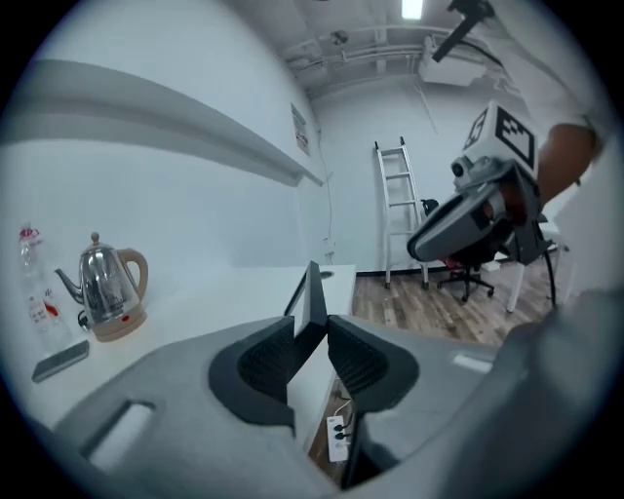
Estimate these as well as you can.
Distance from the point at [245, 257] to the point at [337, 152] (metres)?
Around 2.027 m
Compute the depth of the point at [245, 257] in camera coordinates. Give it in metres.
Around 0.778 m
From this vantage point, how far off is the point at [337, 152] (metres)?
Around 1.955 m
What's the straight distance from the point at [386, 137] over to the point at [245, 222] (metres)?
Around 2.278 m
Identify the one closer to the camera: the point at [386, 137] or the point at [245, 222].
The point at [245, 222]
